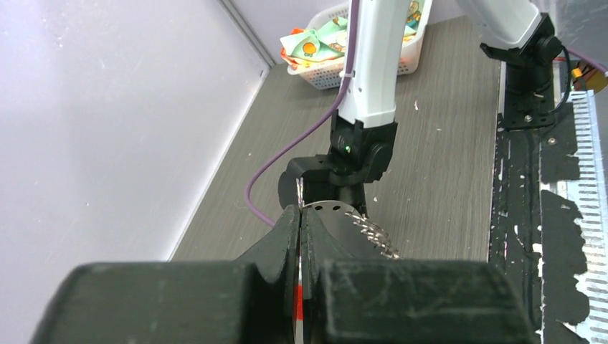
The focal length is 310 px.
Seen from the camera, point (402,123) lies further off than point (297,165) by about 10.8 in.
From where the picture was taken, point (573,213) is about 16.1 in away.
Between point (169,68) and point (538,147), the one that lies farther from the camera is point (169,68).
